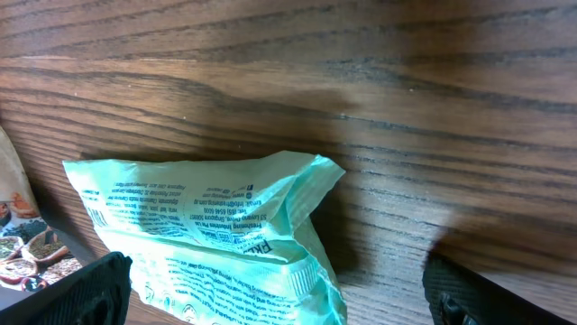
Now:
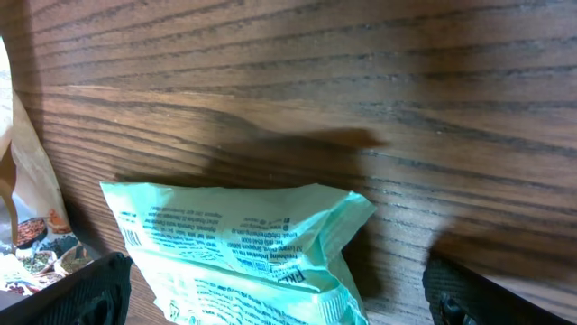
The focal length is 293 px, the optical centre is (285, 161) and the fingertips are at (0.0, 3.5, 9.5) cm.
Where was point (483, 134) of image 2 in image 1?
[457, 90]
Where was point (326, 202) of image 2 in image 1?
[292, 167]
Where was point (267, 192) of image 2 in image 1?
[235, 163]
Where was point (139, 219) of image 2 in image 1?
[102, 197]
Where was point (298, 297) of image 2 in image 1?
[266, 269]
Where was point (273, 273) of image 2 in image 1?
[238, 245]
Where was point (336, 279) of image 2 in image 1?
[304, 248]
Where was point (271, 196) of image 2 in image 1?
[238, 166]
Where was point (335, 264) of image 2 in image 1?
[303, 233]
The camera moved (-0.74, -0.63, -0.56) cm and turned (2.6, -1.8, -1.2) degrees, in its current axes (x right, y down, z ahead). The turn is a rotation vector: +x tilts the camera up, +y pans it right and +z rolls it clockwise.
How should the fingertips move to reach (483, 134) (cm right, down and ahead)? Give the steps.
Match in image 1: (457, 90)
Lens distortion: small
With the camera's turn undone = (457, 90) rotated by (-2.6, 1.8, 1.2) degrees = (469, 106)
Parallax in y = 106 - 134 = -28 px
Pixels from centre = 106 - 161 = -55 px
Depth = (focal length × move down - pixels from centre × move ahead) / parallax = (293 × (-0.63) - (-55) × (-0.56)) / (-28) = (-184.59 - 30.8) / (-28) = -215.39 / (-28) = 7.7 cm
Right of the camera = (x - centre x) × depth / focal length = (483 - 285) × 7.7 / 293 = 5.2 cm
Down from the camera = (y - centre y) × depth / focal length = (134 - 161) × 7.7 / 293 = -0.7 cm
Offset = (right, down, depth) - fingertips = (5.2, -0.7, 7.7) - (0.0, 3.5, 9.5) = (5.2, -4.2, -1.8) cm
Would closing now pinch that exact spot? no
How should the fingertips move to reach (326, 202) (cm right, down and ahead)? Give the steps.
Match in image 1: (292, 167)
Lens distortion: small
With the camera's turn undone = (292, 167) rotated by (-2.6, 1.8, 1.2) degrees = (301, 181)
Parallax in x = 301 - 326 = -25 px
Pixels from centre = 301 - 285 = 16 px
Depth = (focal length × move right - pixels from centre × move ahead) / parallax = (293 × (-0.74) - 16 × (-0.56)) / (-25) = (-216.82 - (-8.96)) / (-25) = -207.86 / (-25) = 8.3 cm
Right of the camera = (x - centre x) × depth / focal length = (326 - 285) × 8.3 / 293 = 1.2 cm
Down from the camera = (y - centre y) × depth / focal length = (202 - 161) × 8.3 / 293 = 1.2 cm
Offset = (right, down, depth) - fingertips = (1.2, 1.2, 8.3) - (0.0, 3.5, 9.5) = (1.2, -2.3, -1.2) cm
Would closing now pinch that exact spot? no
